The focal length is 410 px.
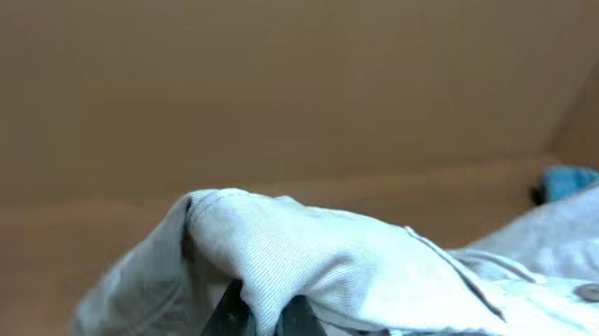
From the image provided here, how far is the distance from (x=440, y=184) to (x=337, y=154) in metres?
0.270

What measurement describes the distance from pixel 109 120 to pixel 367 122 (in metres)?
0.513

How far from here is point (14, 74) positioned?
22.84 inches

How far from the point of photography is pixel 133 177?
79.0 centimetres

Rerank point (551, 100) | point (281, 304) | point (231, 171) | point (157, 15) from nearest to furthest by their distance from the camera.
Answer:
point (281, 304) → point (157, 15) → point (231, 171) → point (551, 100)

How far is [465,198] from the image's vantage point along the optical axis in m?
0.977

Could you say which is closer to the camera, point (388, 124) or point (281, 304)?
point (281, 304)

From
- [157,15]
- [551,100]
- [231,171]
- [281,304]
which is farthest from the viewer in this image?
[551,100]

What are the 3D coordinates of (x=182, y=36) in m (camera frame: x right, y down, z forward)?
(-0.185, -0.208, 0.623)

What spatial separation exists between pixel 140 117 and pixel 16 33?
225 millimetres

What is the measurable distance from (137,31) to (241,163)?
34.8cm

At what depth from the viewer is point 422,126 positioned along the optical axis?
94.0 cm

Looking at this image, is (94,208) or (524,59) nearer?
(94,208)

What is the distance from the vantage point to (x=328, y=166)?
939mm

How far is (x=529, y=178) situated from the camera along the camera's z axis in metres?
1.074

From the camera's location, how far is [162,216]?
2.592 feet

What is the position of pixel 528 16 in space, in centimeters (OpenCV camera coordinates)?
(44.5, -29.7, 81.4)

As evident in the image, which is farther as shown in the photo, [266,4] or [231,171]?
[231,171]

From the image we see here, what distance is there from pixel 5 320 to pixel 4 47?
1.354 ft

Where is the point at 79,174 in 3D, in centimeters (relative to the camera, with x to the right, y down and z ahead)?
(-41.8, 1.4, 74.5)

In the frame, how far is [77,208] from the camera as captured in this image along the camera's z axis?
0.764 metres

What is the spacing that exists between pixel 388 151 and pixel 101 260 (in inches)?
25.51

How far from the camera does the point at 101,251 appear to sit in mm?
709
